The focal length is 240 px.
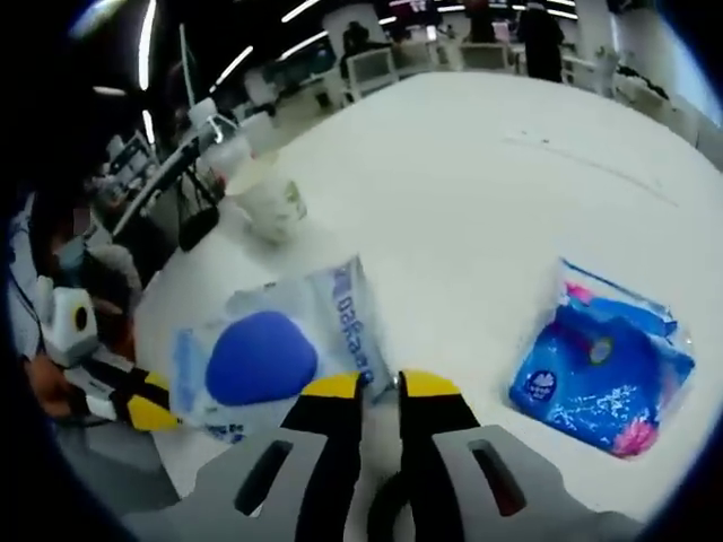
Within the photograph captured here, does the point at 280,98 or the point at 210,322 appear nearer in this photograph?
the point at 210,322

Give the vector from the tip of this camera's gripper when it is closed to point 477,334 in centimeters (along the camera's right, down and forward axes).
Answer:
(5.2, -1.2, 0.4)

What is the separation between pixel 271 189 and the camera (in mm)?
188

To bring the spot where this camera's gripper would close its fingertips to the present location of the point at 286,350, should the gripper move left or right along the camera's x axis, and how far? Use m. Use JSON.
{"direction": "left", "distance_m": 0.069}

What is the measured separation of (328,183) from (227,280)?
17.5 cm

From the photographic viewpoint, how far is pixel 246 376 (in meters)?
0.143

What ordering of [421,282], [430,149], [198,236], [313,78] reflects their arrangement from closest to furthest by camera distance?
[421,282], [430,149], [198,236], [313,78]

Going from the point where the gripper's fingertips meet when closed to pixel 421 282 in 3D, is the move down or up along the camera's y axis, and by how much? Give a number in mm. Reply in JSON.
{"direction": "up", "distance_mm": 42}

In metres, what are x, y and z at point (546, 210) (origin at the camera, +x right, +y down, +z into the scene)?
(0.155, -0.048, 0.170)

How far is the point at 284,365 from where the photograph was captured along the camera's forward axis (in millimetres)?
140

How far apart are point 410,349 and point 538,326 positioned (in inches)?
3.28

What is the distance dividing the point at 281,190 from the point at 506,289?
19.7 centimetres

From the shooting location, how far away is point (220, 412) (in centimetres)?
13.1

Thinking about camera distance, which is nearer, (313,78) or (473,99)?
(473,99)

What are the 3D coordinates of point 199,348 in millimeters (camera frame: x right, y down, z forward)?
(-160, 78, 169)

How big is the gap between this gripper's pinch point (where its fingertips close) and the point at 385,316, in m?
0.037

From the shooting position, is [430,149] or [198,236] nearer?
[430,149]

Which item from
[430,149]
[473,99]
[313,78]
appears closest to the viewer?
[430,149]

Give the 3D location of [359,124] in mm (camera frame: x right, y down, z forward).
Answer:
(-26, -284, 430)

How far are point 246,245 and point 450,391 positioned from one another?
27.5 cm

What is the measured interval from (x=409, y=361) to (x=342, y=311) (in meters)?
0.052

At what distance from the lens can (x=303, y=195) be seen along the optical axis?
297 mm

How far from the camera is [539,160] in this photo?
0.213m

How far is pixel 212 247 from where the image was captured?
0.301 m

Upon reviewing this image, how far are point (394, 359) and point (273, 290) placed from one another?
0.109 m

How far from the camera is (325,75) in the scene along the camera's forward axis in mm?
2991

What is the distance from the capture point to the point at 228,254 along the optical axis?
271mm
